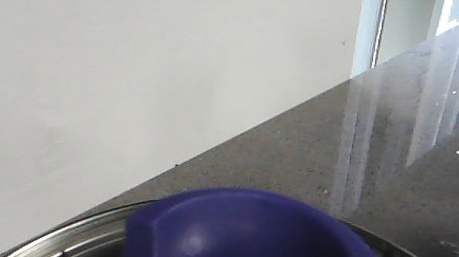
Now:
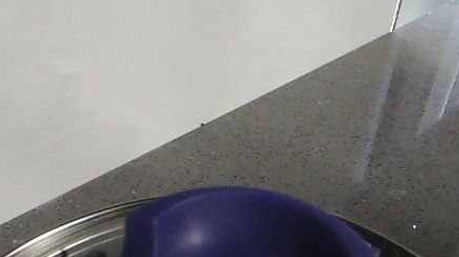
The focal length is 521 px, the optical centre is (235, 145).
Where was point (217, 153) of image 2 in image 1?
[188, 189]
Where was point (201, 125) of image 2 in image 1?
[175, 166]
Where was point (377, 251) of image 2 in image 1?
moved
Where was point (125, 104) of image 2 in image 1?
[107, 148]
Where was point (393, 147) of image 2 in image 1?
[343, 179]
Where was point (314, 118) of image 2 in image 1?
[275, 157]
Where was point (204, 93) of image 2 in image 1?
[176, 138]
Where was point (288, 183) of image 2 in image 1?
hidden
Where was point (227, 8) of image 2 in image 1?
[193, 66]
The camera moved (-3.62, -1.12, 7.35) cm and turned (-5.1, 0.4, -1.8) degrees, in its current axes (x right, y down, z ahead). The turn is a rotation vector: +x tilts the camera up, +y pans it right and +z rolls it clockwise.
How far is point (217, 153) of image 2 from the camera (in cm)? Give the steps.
Same point in image 1: (188, 189)
Lens distortion: small
Without the rotation = (188, 189) rotated by (5.1, -0.4, 1.8) degrees = (184, 141)
Shift in x = 184 − 217 = -33 px
Pixels from centre = 184 − 235 = -51 px
Depth = (focal length × move right − pixels from centre × move ahead) ÷ shift = (521 × (-3.62) − (-51) × 7.35) ÷ (-33) = (-1886.02 − (-374.85)) ÷ (-33) = -1511.17 ÷ (-33) = 45.8 cm
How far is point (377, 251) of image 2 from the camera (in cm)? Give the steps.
Same point in image 1: it moved, so can't triangulate
Depth ≈ 19.6 cm
